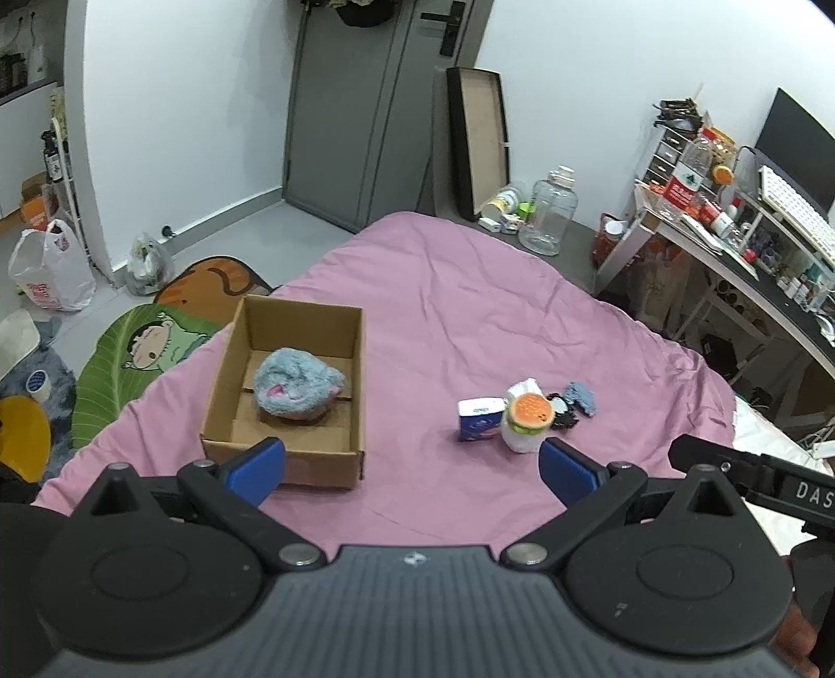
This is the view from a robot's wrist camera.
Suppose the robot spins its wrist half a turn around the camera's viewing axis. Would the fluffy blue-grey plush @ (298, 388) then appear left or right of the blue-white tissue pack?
right
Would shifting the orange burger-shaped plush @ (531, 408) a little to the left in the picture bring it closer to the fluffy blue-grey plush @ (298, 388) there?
yes
